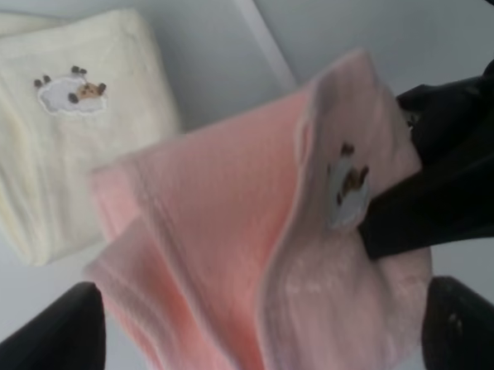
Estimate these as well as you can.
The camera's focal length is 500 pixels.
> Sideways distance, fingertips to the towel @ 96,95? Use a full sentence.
Measured left/right from the fingertips, the towel @ 96,95 sits 0.083 m to the left.
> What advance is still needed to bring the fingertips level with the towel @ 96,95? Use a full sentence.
The forward offset of the towel @ 96,95 from the gripper's fingertips along the tool axis is 0.168 m.
